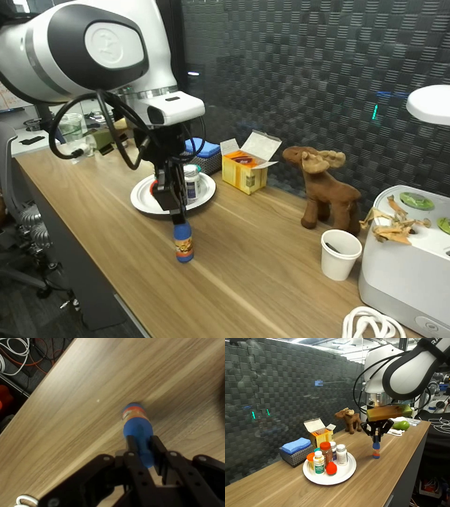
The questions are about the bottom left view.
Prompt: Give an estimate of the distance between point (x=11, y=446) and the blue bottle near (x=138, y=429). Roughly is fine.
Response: About 9 inches.

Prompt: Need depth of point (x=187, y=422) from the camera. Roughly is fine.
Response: About 10 inches.

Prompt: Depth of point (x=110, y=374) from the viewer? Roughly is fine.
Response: About 9 inches.

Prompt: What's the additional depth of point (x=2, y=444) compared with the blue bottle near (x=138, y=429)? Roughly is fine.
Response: About 5 inches.

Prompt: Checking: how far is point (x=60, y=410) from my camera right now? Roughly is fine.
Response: About 10 inches.

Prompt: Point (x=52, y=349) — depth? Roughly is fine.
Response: About 49 inches.

